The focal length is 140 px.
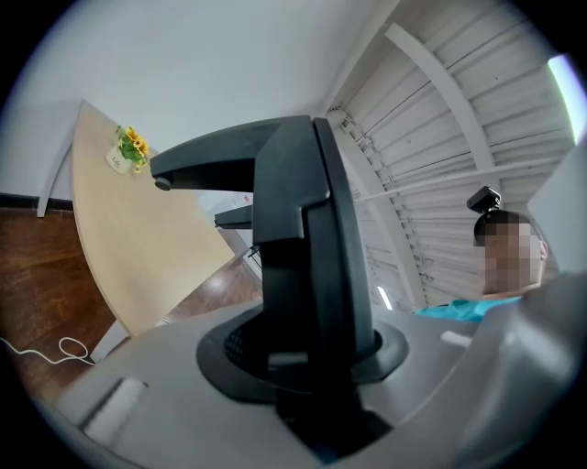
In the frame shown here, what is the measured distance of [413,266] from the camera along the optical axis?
6.645ft

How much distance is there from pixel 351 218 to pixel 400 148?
1.918 metres

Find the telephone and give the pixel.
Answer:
(303, 239)

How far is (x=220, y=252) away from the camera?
90.8cm

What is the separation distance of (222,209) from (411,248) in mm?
3150

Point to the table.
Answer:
(120, 239)

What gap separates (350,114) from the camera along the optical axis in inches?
55.63

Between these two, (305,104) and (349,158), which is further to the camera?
(349,158)

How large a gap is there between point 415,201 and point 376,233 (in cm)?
127.6

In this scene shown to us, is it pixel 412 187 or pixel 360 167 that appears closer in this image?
pixel 412 187

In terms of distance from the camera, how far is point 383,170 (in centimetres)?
162.7

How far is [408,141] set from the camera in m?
1.073

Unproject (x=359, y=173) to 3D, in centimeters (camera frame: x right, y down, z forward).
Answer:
(88.7, -82.2, 170.9)

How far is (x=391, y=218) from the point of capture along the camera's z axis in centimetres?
185.2

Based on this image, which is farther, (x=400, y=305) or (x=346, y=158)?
(x=400, y=305)

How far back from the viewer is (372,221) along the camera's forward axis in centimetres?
253.9

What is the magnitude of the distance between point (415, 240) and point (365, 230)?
3.949ft

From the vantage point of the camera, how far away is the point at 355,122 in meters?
1.457

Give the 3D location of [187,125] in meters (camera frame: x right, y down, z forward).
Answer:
(-0.727, -0.742, 0.656)
